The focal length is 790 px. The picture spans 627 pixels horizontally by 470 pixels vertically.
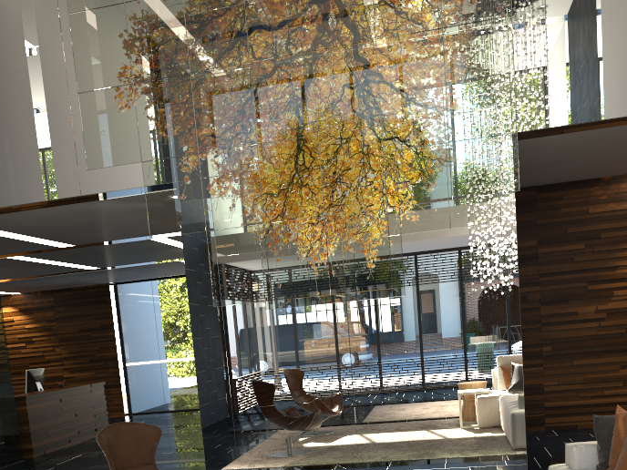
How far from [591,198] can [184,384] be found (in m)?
9.65

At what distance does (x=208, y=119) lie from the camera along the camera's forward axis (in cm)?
620

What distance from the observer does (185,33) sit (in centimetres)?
629

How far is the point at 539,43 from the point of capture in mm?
6783

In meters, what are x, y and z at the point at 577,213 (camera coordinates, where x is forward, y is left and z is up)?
(9.43, -2.96, 0.19)

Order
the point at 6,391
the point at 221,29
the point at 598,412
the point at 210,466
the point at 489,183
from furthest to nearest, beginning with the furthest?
the point at 6,391, the point at 598,412, the point at 210,466, the point at 221,29, the point at 489,183

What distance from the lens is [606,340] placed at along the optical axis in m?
9.22

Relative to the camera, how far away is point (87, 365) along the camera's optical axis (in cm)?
1637

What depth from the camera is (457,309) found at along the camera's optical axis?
6.66 m

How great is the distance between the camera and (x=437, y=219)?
6.77 meters

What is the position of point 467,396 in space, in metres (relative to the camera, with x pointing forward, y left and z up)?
(6.57, -1.30, -1.33)

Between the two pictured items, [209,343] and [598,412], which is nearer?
[209,343]

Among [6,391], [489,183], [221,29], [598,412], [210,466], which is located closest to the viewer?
[489,183]

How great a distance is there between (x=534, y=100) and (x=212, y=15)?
2.55 m

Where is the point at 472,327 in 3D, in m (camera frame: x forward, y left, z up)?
(6.62, -1.32, -0.76)

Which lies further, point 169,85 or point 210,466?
point 210,466

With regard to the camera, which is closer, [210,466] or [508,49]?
[508,49]

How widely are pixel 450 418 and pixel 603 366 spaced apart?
3.41 meters

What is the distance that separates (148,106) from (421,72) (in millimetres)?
2005

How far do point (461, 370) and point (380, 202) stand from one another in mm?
1671

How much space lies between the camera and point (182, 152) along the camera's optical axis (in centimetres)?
621

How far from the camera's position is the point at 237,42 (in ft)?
20.4

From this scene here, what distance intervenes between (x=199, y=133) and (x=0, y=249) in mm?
4998
